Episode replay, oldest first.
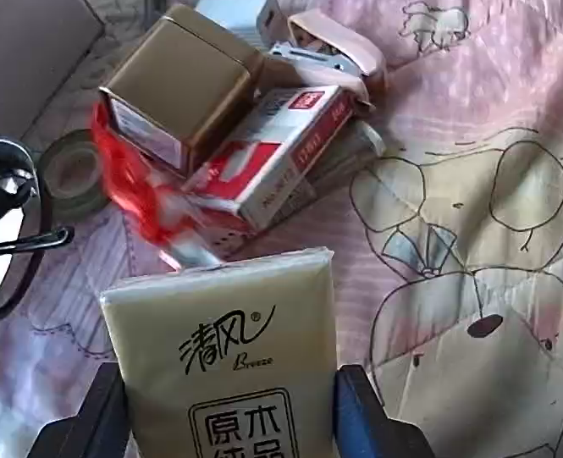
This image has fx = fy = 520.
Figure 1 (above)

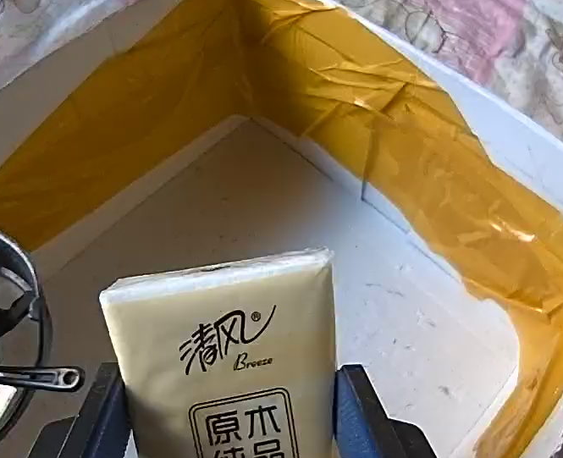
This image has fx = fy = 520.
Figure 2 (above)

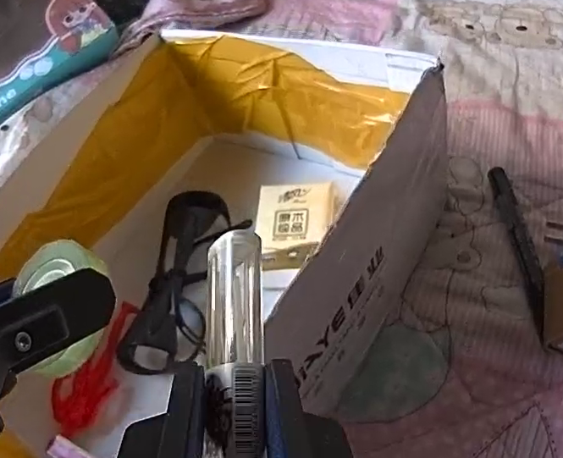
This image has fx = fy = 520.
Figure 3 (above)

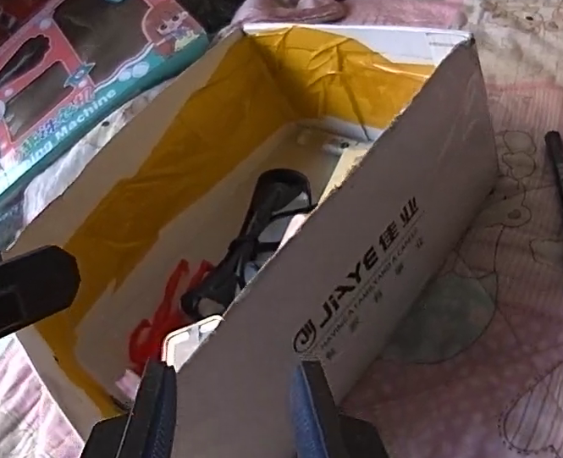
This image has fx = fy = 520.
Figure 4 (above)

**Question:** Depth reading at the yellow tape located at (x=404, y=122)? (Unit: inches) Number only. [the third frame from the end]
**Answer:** 8.7

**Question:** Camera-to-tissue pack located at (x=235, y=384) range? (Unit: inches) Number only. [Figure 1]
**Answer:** 4.2

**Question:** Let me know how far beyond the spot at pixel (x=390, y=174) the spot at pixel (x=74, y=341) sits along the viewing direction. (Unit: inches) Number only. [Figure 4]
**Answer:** 5.3

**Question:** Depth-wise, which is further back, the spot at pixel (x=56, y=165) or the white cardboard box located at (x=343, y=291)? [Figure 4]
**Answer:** spot at pixel (x=56, y=165)

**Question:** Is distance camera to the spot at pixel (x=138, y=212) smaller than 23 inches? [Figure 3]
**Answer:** Yes.

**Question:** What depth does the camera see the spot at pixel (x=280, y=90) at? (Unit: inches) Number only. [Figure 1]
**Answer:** 8.5

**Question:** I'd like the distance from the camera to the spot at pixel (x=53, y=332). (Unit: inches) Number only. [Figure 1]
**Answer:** 8.2

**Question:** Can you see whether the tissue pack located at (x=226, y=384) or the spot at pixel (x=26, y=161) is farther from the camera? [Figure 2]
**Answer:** spot at pixel (x=26, y=161)

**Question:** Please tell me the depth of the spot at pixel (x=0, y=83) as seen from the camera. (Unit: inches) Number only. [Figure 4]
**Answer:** 27.8

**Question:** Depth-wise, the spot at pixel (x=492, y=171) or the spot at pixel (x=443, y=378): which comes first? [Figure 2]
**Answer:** spot at pixel (x=492, y=171)

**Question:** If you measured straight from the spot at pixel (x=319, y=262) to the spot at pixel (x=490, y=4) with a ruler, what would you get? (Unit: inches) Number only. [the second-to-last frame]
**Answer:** 17.4

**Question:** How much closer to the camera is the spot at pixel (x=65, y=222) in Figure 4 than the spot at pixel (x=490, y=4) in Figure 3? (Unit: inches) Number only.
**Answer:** 4.8

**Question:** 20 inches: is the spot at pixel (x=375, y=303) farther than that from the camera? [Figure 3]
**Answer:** No.

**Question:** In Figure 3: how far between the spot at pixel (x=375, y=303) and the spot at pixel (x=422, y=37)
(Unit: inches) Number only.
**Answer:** 12.8

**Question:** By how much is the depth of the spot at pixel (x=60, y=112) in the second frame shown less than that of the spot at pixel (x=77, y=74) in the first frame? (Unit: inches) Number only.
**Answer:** 3.3

